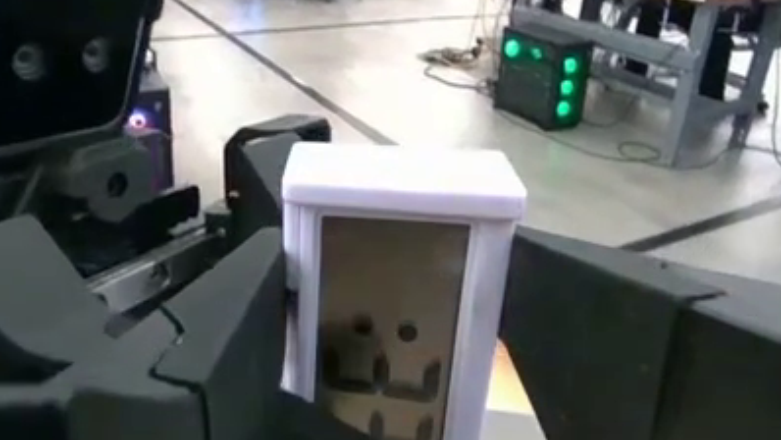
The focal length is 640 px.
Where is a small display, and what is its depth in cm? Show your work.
Position in the image: (393, 260)
Edge pixels: (319, 337), (454, 346)
Size in pixels = sqrt((454 - 319)^2 + (346 - 337)^2) = 135 px
Real size: about 2.1 cm
Distance = focal length * real size / size in pixels = 640 * 2.1 / 135 = 10.0 cm
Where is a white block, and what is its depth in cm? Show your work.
Position in the image: (403, 213)
Edge pixels: (291, 321), (497, 329)
Size in pixels = sqrt((497 - 291)^2 + (329 - 321)^2) = 206 px
Real size: about 3.1 cm
Distance = focal length * real size / size in pixels = 640 * 3.1 / 206 = 9.6 cm
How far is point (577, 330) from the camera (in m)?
0.07
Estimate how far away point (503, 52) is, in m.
3.55
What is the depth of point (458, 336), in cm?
9.7
